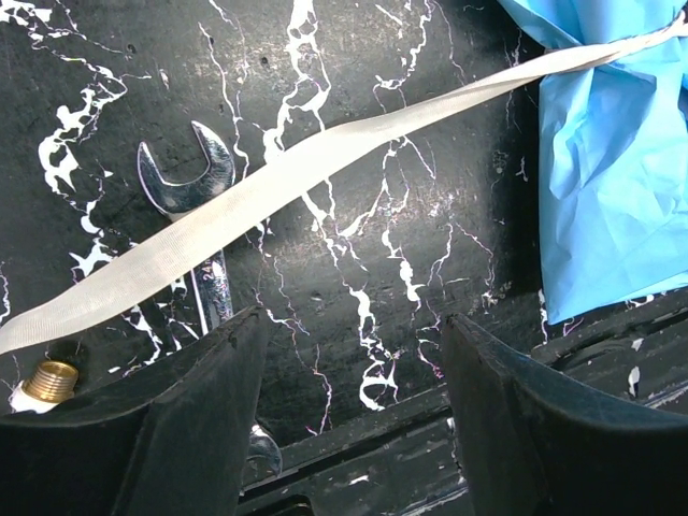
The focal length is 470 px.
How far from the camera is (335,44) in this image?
0.824 feet

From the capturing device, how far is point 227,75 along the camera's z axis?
0.242 meters

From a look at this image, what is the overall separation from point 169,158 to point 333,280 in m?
0.114

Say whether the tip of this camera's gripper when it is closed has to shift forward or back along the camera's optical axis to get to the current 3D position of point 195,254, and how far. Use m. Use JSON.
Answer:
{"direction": "forward", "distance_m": 0.108}

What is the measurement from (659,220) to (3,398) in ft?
1.188

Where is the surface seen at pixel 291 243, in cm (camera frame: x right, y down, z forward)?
(-3.0, -0.8, 27.2)

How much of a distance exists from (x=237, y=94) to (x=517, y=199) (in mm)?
186

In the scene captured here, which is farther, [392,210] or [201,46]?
[392,210]

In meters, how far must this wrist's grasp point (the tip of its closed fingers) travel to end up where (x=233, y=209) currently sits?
0.131

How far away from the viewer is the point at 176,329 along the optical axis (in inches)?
10.52

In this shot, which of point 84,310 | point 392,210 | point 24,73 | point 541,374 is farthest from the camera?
point 392,210

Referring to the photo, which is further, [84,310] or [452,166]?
[452,166]

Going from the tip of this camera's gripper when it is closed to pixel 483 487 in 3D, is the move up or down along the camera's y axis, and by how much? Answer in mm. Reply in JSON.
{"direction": "down", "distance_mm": 30}

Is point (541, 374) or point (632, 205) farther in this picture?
point (632, 205)

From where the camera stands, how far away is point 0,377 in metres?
0.250

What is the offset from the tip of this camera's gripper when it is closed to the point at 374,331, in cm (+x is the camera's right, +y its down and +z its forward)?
(1.7, 2.8, 15.1)

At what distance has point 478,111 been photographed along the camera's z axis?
281 millimetres

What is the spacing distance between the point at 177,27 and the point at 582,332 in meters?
0.334

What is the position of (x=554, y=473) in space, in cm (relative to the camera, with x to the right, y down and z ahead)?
(2.9, 3.0, 6.3)

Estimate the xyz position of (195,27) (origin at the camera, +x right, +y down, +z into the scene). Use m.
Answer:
(-0.074, -0.115, 0.233)

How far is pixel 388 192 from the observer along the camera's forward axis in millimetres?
279

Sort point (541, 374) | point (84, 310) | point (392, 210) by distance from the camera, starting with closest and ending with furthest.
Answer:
point (541, 374) < point (84, 310) < point (392, 210)

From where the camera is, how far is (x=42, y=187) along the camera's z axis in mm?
233

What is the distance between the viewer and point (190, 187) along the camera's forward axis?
0.808 feet

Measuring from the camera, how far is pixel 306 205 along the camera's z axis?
0.882 feet

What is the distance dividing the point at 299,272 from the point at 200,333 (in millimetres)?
67

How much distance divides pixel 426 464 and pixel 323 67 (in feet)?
0.924
